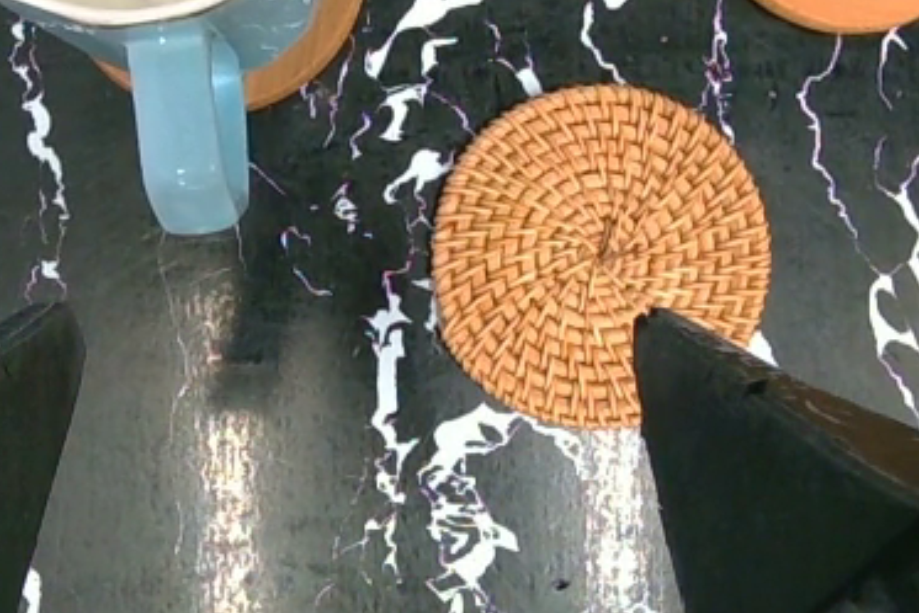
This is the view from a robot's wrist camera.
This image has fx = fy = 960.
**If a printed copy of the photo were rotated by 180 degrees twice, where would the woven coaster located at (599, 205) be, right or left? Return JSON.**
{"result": "right"}

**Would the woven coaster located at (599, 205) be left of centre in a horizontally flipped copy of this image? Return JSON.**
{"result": "yes"}

